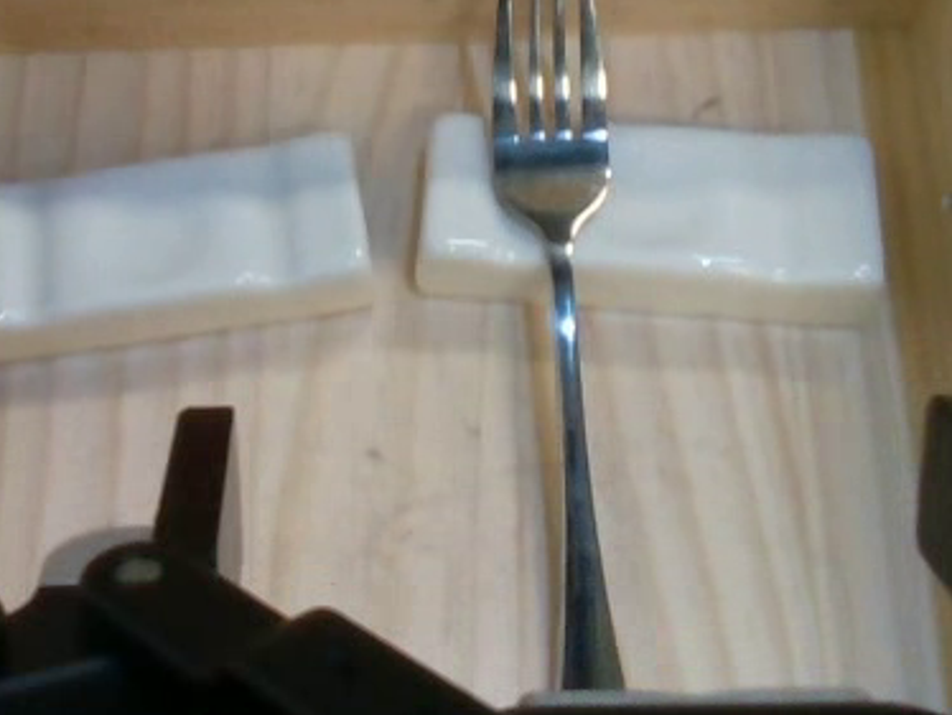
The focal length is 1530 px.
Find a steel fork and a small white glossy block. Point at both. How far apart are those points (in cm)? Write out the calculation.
Steel fork: pixel (553, 171), depth ≈ 35.9 cm
Small white glossy block: pixel (202, 242), depth ≈ 36.9 cm
Difference across the image ≈ 8.4 cm
Depth difference = 36.9 - 35.9 = 1.0 cm
Total distance = √(difference across the image² + depth difference²) = √(8.4² + 1.0²) = 8.5 cm
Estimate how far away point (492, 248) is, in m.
0.360
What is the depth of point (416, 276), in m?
0.371
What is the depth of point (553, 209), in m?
0.358
